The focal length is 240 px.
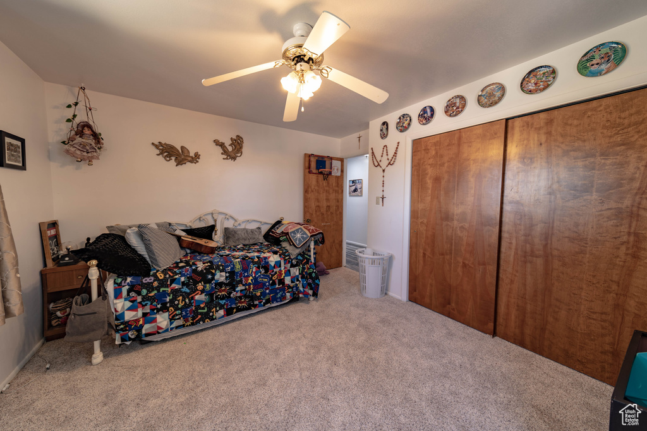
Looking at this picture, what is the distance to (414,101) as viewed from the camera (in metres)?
2.82

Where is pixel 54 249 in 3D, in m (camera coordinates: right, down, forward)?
(-2.59, 0.33, 2.31)

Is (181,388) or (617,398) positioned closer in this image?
(617,398)

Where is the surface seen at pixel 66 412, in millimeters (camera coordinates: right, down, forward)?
(-1554, 1191, 1455)

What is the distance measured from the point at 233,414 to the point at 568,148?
9.83 feet

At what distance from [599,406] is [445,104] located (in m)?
2.67

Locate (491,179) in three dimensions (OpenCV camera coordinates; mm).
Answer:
(1586, -342, 2266)

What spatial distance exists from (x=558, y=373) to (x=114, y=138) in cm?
475

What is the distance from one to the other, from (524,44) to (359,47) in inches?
47.8

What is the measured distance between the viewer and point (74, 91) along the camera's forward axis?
8.30ft

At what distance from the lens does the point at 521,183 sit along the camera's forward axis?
2.10 meters

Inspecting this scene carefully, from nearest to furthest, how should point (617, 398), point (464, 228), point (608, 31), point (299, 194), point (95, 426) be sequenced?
1. point (617, 398)
2. point (95, 426)
3. point (608, 31)
4. point (464, 228)
5. point (299, 194)

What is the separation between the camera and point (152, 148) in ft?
9.68

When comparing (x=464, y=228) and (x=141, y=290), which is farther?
(x=464, y=228)

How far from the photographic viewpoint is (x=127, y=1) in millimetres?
1376

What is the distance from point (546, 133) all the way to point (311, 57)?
1964 millimetres

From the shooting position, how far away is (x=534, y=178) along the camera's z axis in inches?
79.7

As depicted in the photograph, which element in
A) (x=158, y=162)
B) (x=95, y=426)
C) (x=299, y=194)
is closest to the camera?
(x=95, y=426)

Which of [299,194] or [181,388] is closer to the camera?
[181,388]

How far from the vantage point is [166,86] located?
246 cm

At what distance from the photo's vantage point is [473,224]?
2.41 meters

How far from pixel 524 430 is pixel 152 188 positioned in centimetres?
395

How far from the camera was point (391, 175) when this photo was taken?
3.18 metres
